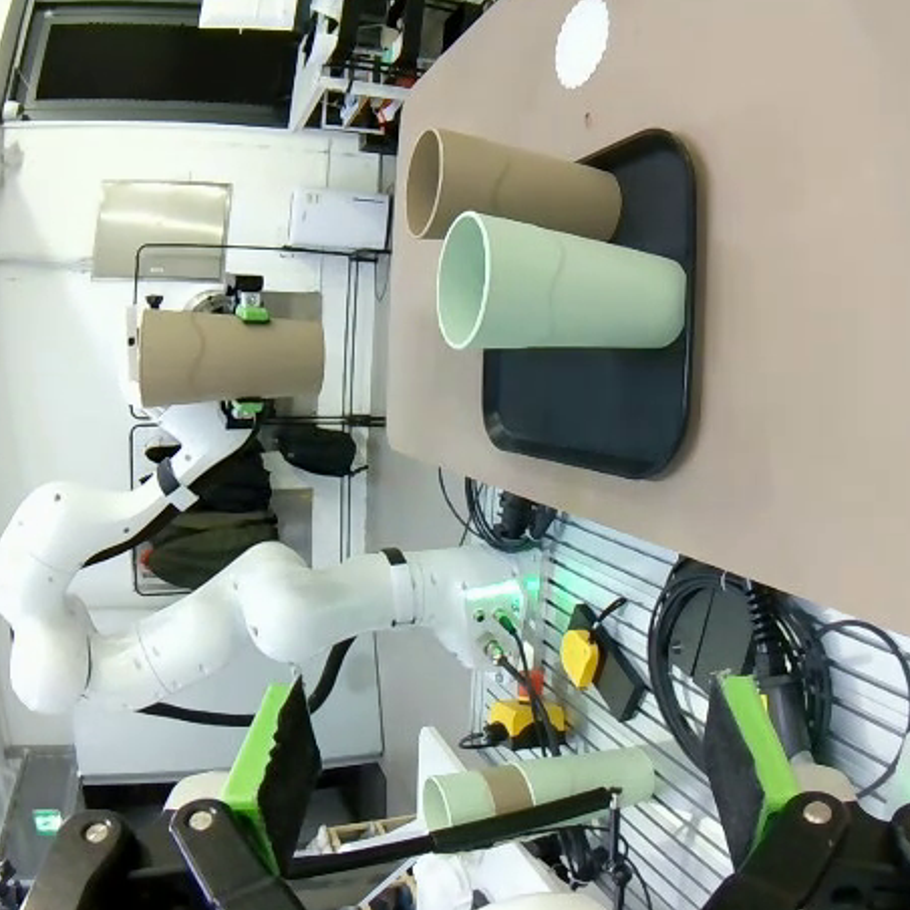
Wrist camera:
(1) What's the depth to the mint cup at (520, 286)? No need to be exact.
Solution: 0.42 m
(2) For a 0.04 m opening, is the mint cup at (520, 286) narrow enough? Reply YES or NO.
Solution: NO
(3) Please tell me the depth of the black tray at (604, 409) as seen from the camera. No need to be exact.
Solution: 0.59 m
(4) Give an estimate of the overall length of the mint cup at (520, 286). No need to be exact.
Solution: 0.17 m
